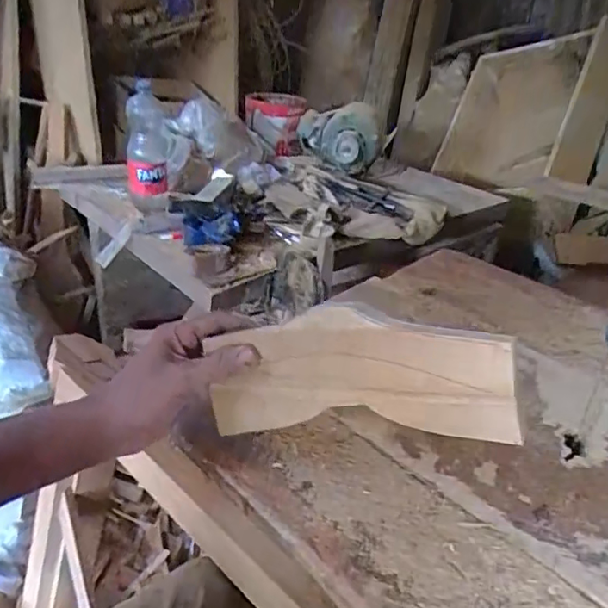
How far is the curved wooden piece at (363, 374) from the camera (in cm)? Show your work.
Endpoints: (203, 348), (513, 358)
Actual span ≈ 23.0 cm
Span in the image = √((513 − 203)² + (358 − 348)²) = 310 px
Focal length ≈ 550 px
Distance = focal length × actual span / span in the image = 550 × 23.0 / 310 = 40.8 cm
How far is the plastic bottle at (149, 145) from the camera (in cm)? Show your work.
Endpoints: (147, 79), (146, 212)
Actual span ≈ 29.4 cm
Span in the image = √((147 − 146)² + (212 − 79)²) = 133 px
Distance = focal length × actual span / span in the image = 550 × 29.4 / 133 = 121.6 cm
